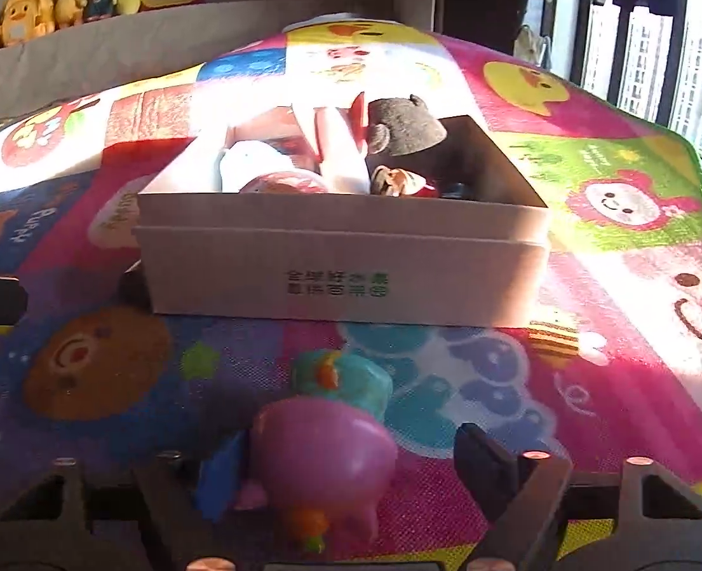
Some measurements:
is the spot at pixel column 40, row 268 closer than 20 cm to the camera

No.

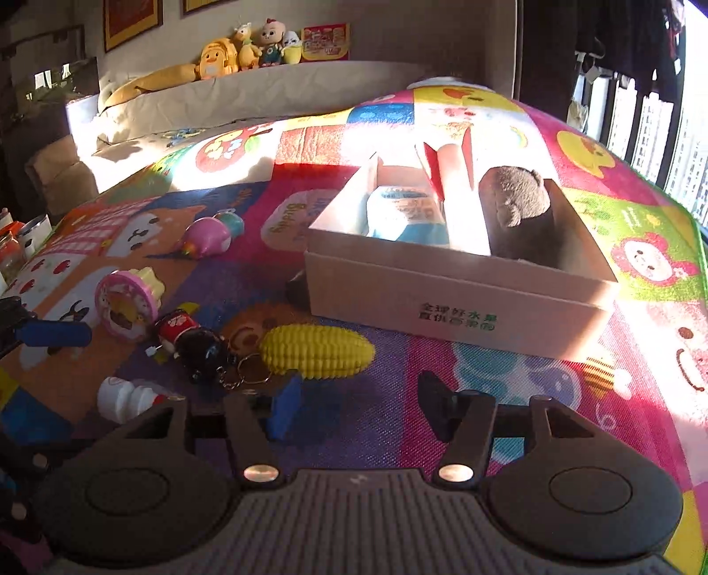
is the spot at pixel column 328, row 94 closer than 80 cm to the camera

No.

